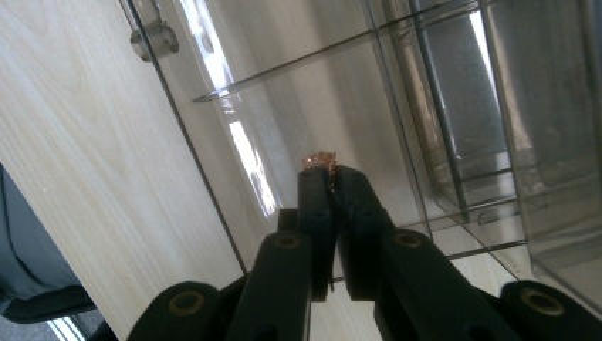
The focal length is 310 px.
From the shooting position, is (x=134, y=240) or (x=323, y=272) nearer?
(x=323, y=272)

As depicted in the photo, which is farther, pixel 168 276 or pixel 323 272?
pixel 168 276

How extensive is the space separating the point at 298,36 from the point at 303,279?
0.12 metres

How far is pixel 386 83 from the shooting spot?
0.478 ft

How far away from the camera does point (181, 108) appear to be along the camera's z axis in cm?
15.5

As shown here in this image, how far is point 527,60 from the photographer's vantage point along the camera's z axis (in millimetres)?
138

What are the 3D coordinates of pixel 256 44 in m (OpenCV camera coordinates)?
(-0.021, -0.059, 0.145)

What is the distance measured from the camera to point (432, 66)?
0.14 metres

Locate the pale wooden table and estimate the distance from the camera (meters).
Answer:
[77, 162], 0.166 meters

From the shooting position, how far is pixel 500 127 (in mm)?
147

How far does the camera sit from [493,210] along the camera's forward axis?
0.16 meters

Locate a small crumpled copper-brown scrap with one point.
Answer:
[320, 159]

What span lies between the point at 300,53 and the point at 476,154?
0.325 ft

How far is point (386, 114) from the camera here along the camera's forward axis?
150 mm

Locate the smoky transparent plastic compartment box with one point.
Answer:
(456, 107)

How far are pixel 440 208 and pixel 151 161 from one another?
154 millimetres

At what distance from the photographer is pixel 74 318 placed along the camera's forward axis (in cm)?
98.1

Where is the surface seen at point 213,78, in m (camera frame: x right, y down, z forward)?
(-0.042, -0.045, 0.151)

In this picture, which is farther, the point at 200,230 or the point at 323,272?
the point at 200,230

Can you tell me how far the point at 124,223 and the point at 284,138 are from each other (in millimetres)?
104

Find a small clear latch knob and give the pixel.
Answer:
(156, 34)
